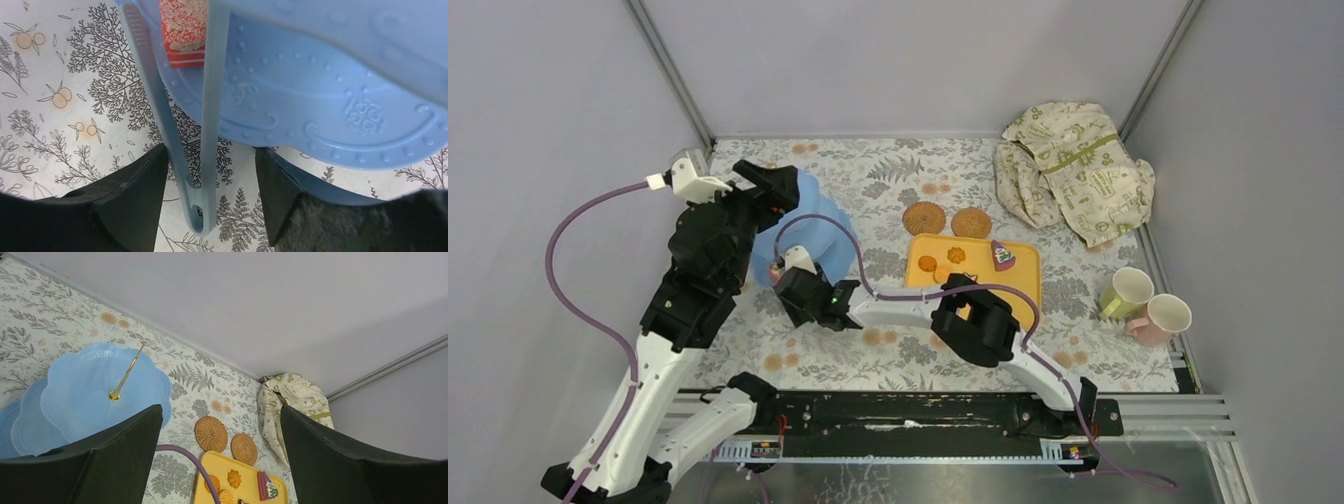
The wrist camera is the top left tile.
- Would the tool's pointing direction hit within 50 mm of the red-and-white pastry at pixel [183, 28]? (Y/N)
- N
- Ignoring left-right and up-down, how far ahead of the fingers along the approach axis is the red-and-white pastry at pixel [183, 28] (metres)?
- 0.015 m from the fingertips.
